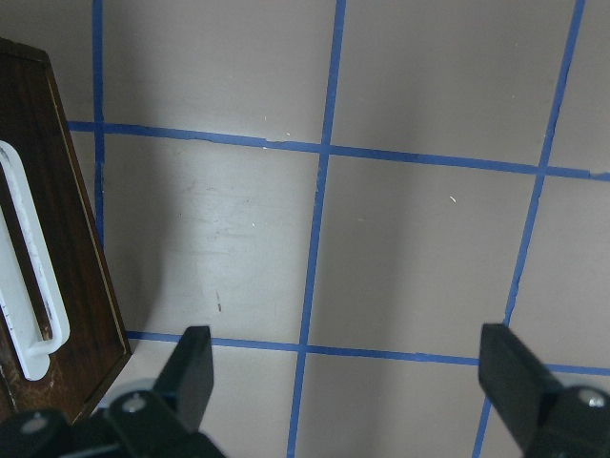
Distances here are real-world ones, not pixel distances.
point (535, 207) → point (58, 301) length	47.9 cm
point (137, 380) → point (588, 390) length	53.7 cm
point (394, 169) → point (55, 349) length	35.8 cm
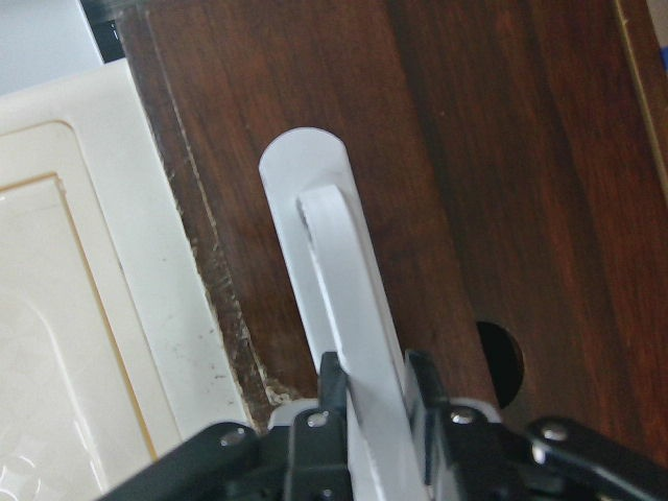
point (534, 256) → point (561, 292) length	1.9 cm
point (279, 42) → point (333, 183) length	6.5 cm
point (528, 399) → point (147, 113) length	18.8 cm
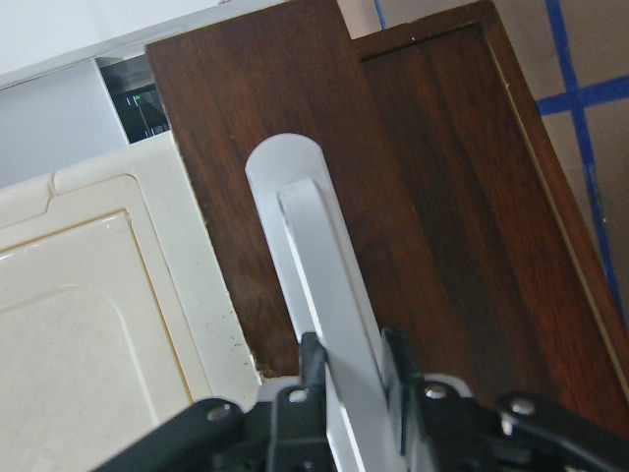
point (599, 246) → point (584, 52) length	10.9 cm
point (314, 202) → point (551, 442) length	9.0 cm
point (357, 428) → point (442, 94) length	20.4 cm
